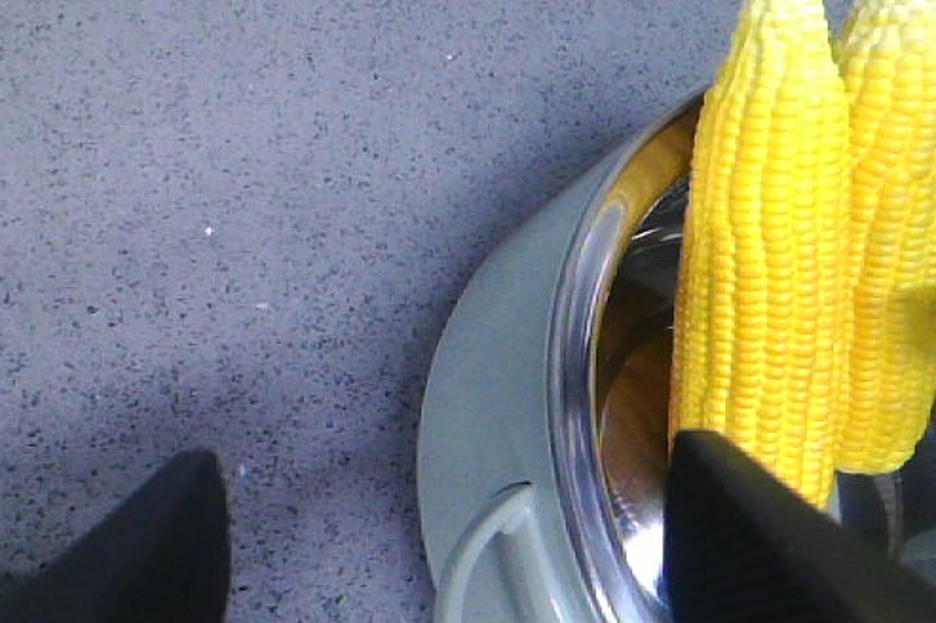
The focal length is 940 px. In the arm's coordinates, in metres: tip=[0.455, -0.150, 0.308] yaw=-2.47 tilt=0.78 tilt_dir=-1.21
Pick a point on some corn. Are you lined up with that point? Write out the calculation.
Corn: at (760, 304)
Where the gripper would land if lowered vertically: (229, 575)
Error right in the picture ≈ 0.127 m
Error up in the picture ≈ 0.069 m
Picture right, in the arm's axes = (cos(yaw), sin(yaw)) = (cos(-2.47), sin(-2.47)) = (-0.783, -0.622)
Picture up, in the arm's axes = (-sin(yaw), cos(yaw)) = (0.622, -0.783)
Move = error right × picture right + error up × picture up = 0.127 × (-0.783, -0.622) + 0.069 × (0.622, -0.783) = (-0.057, -0.133) m
Target = tip + move = (0.455, -0.150) + (-0.057, -0.133) = (0.398, -0.283) m
Distance to move = √((-0.057)² + (-0.133)²) = 0.145 m
Lined up (within 0.02 m)? 0.145 ≥ 0.02, so no
